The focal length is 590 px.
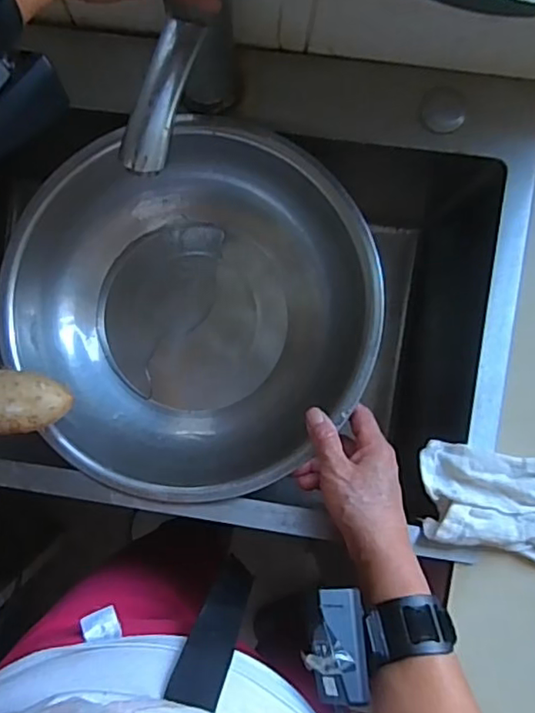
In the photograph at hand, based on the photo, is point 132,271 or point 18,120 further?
point 132,271

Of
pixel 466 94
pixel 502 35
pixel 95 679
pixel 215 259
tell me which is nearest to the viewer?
pixel 95 679

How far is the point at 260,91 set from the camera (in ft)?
1.67

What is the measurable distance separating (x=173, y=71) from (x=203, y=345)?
0.26 metres

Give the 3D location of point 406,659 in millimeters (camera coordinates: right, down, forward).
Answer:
(86, 192, 379)

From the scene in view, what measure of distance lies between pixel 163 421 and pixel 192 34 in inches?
12.69

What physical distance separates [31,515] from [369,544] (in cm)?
96.6

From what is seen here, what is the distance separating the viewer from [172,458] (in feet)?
1.71

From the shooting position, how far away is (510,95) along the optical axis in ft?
1.71

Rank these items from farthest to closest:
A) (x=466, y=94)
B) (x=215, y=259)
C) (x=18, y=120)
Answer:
(x=215, y=259), (x=466, y=94), (x=18, y=120)

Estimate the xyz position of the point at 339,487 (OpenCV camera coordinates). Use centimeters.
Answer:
(5.1, 9.7, 44.1)

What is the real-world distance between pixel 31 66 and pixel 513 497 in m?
0.45

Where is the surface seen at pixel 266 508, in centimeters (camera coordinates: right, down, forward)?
(-0.3, 12.7, 49.2)

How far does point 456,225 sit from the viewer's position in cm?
60.8

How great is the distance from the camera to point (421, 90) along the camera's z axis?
0.52 m

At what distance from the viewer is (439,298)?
2.062ft

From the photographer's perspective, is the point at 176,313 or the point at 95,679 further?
the point at 176,313

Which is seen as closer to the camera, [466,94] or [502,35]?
[502,35]

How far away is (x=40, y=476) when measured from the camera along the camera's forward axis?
482 mm

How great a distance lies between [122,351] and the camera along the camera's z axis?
567 millimetres

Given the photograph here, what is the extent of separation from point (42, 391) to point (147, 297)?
16.3 cm

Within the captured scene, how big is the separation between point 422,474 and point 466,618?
5.08 inches

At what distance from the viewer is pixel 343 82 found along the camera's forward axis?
1.685 feet
